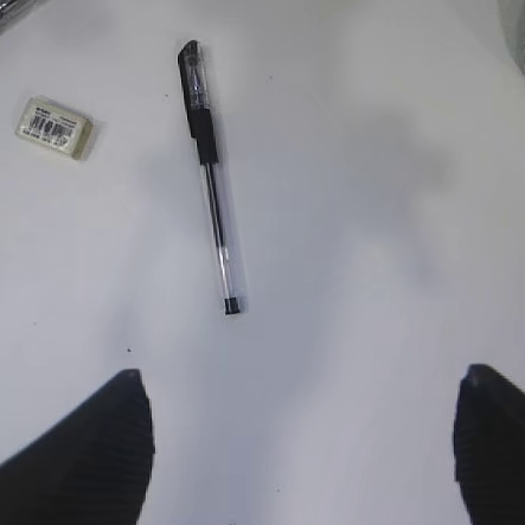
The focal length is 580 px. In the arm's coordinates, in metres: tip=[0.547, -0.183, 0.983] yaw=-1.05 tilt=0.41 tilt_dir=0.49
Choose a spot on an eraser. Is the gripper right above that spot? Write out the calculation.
Eraser: at (53, 127)
Spot straight below the gripper: (288, 304)
Error right in the image: about -0.125 m
Error up in the image: about 0.096 m
Image right, in the arm's axes = (cos(yaw), sin(yaw)) = (cos(-1.05), sin(-1.05)) = (0.498, -0.867)
Image up, in the arm's axes = (-sin(yaw), cos(yaw)) = (0.867, 0.498)
Move = error right * image right + error up * image up = -0.125 * (0.498, -0.867) + 0.096 * (0.867, 0.498) = (0.021, 0.156) m
Target = tip + move = (0.547, -0.183) + (0.021, 0.156) = (0.568, -0.027) m
Length of the move = sqrt(0.021^2 + 0.156^2) = 0.157 m
Lined up (within 0.02 m)? 0.157 >= 0.02, so no
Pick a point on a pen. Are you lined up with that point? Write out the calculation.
Pen: at (210, 178)
Spot straight below the gripper: (288, 304)
Error right in the image: about -0.042 m
Error up in the image: about 0.069 m
Image right, in the arm's axes = (cos(yaw), sin(yaw)) = (cos(-1.05), sin(-1.05)) = (0.498, -0.867)
Image up, in the arm's axes = (-sin(yaw), cos(yaw)) = (0.867, 0.498)
Move = error right * image right + error up * image up = -0.042 * (0.498, -0.867) + 0.069 * (0.867, 0.498) = (0.039, 0.071) m
Target = tip + move = (0.547, -0.183) + (0.039, 0.071) = (0.586, -0.112) m
Length of the move = sqrt(0.039^2 + 0.071^2) = 0.081 m
Lined up (within 0.02 m)? 0.081 >= 0.02, so no
